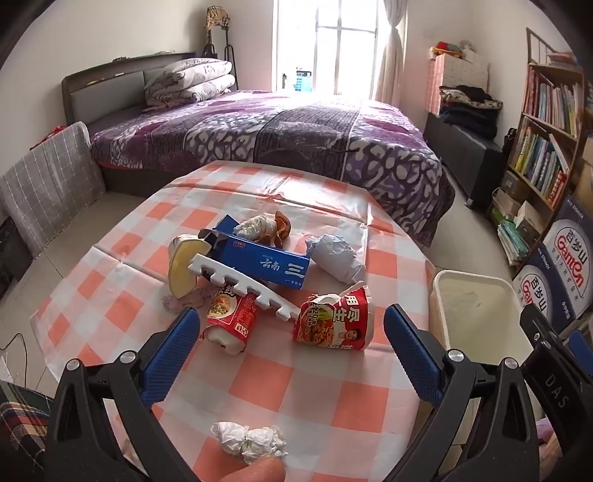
To place a cup beside the white notched foam strip at pixel [223, 275] on the side away from the white tissue at pixel [330, 251], should it go right or left of the white notched foam strip at pixel [223, 275] in the image?
1) right 2) left
2
Picture this frame reflected across its horizontal center line. On which side of the white notched foam strip at pixel [223, 275], right or left, does the white tissue at pixel [330, 251] land?
1) left 2) right
2
